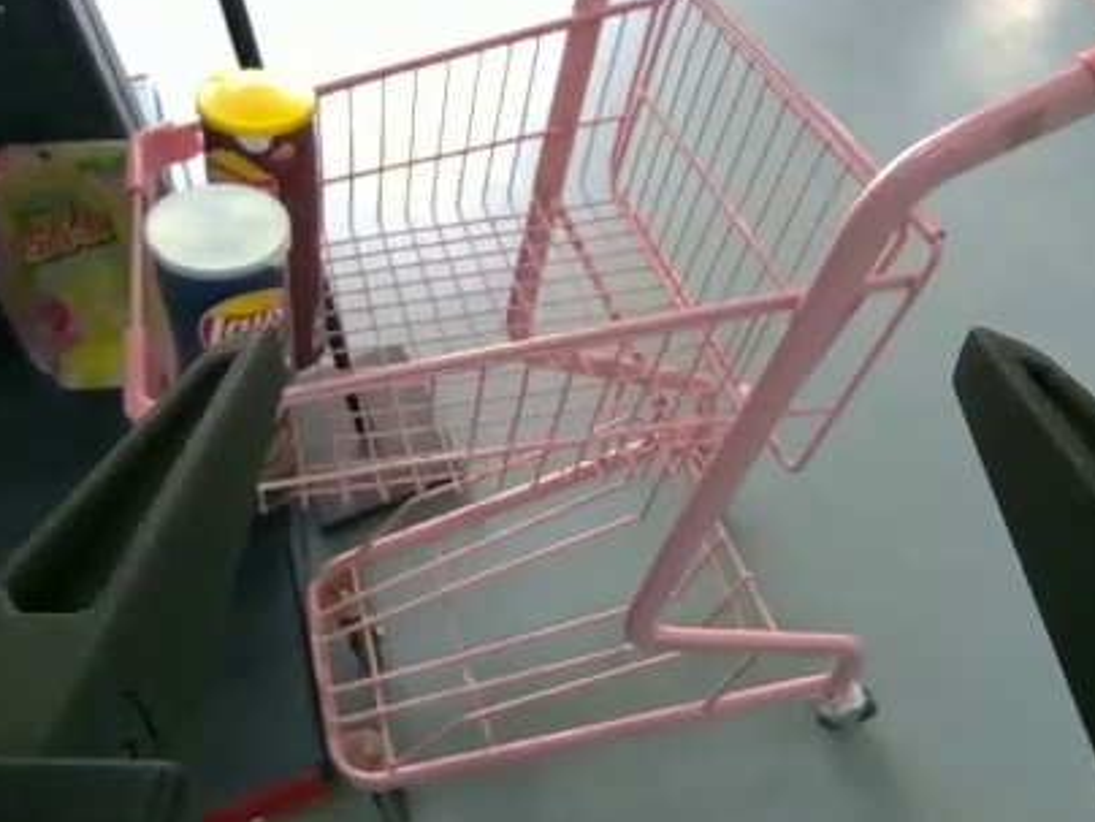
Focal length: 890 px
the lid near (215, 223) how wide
about 2.6 in

